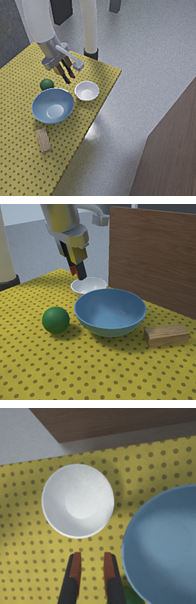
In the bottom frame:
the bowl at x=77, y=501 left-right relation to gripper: left
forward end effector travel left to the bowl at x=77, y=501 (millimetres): 116
